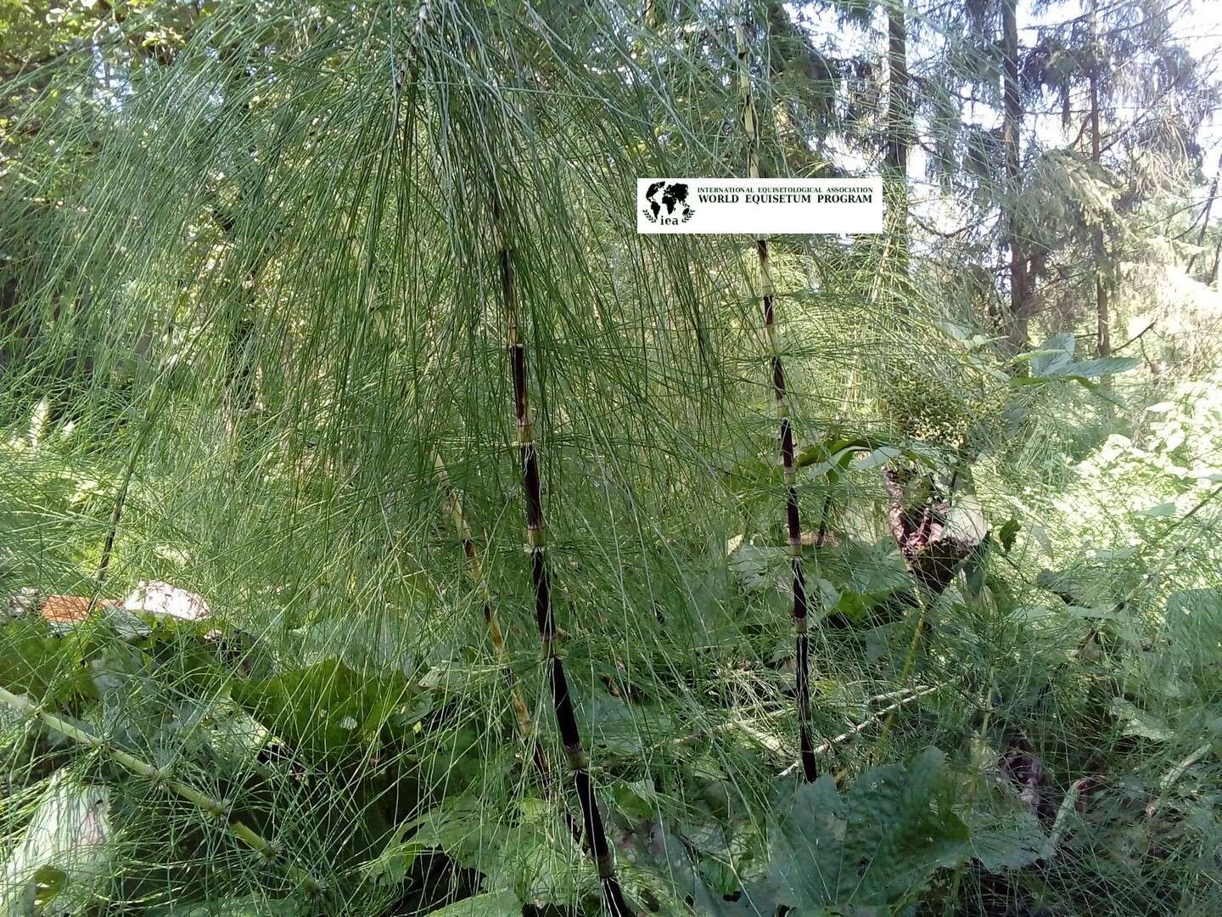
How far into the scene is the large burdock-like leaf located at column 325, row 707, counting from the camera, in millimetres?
Its depth is about 969 millimetres.
